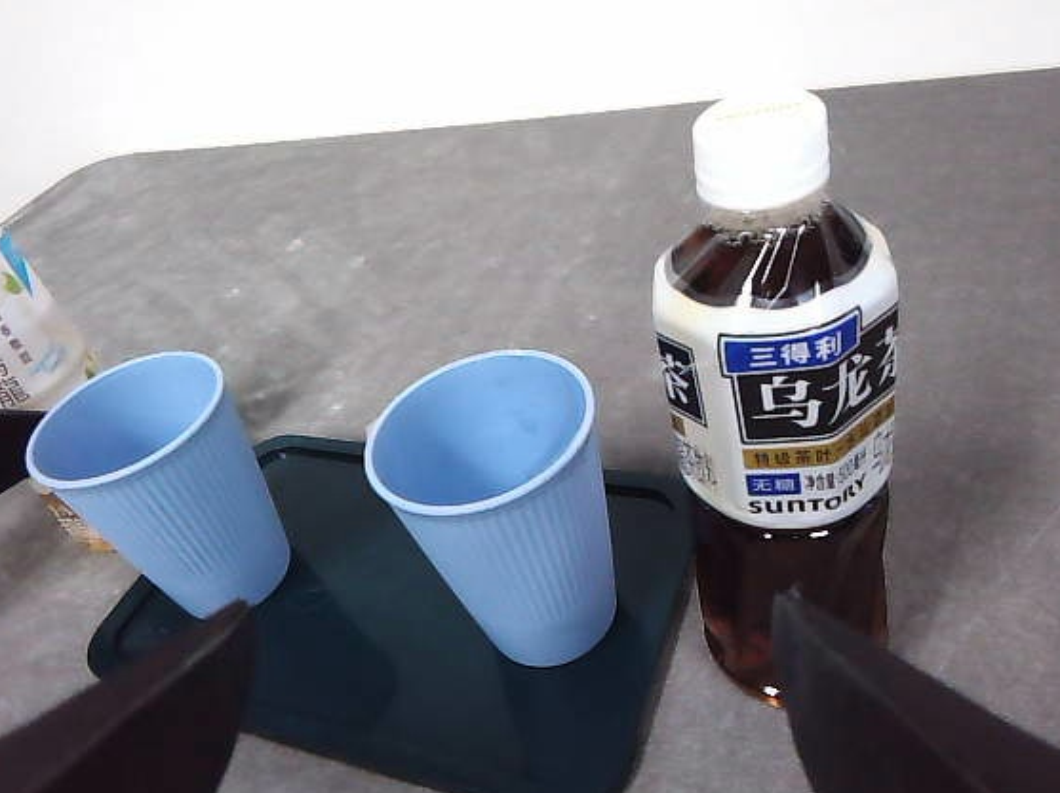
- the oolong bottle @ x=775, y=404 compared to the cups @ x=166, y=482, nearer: the oolong bottle
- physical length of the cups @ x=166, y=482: 4.7 inches
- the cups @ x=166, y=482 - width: 2.9 inches
